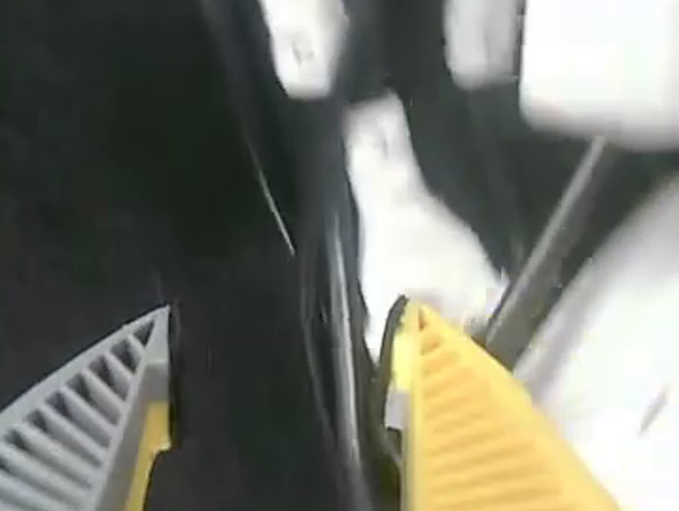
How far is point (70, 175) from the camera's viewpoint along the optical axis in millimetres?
131

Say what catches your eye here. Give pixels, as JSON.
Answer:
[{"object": "black cable", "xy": [345, 400]}]

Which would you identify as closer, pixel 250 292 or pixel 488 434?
pixel 488 434

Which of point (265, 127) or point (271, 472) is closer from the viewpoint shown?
point (265, 127)

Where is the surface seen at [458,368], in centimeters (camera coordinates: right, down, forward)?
(1.6, 1.5, 11.6)

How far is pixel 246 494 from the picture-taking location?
161 millimetres

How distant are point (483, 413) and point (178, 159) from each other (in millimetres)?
59

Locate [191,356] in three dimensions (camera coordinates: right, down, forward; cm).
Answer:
(-2.5, 1.7, 14.7)

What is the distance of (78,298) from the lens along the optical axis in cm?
14.0

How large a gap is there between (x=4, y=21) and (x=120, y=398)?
57 millimetres

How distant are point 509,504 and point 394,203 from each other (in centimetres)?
4.7

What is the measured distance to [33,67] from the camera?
4.86 inches

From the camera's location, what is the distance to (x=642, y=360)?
137 mm

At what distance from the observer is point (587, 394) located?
137 millimetres

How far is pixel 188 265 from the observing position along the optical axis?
0.14 m

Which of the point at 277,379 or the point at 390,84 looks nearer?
the point at 390,84

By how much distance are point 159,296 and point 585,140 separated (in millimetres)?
70

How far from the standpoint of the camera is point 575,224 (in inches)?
5.08
